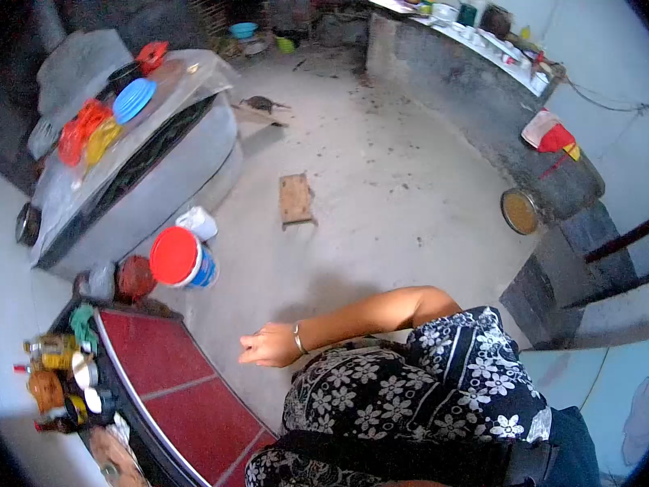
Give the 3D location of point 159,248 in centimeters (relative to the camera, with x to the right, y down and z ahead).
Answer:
(-95.1, 3.2, 120.5)

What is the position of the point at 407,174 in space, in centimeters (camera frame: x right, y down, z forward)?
(57.2, -47.4, 161.2)

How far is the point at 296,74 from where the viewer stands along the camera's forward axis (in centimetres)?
189.9

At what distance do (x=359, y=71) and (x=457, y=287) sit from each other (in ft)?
6.478

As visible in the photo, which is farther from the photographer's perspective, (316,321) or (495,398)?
(316,321)

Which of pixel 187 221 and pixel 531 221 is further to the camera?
pixel 531 221

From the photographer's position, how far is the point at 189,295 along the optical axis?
4.443 ft

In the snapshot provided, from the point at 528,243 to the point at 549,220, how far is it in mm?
296

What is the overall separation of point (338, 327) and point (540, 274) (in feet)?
6.364

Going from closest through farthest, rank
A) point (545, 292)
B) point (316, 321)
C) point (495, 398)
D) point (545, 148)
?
point (495, 398)
point (316, 321)
point (545, 148)
point (545, 292)

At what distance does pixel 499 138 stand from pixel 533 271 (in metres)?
1.025

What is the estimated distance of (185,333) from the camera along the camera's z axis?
1212mm

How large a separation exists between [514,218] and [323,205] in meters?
1.405

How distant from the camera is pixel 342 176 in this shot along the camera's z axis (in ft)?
5.291

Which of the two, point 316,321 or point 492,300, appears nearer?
point 316,321

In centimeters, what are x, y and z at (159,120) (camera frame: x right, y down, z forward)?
(-71.2, -52.6, 79.8)

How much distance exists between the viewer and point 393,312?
350 mm

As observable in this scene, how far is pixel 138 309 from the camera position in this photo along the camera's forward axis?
3.835ft

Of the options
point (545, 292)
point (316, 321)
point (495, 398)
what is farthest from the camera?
point (545, 292)

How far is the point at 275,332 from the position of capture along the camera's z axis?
0.388 meters

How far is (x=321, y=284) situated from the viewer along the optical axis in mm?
1397

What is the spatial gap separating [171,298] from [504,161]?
2463 mm

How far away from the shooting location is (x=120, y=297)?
1.101 meters
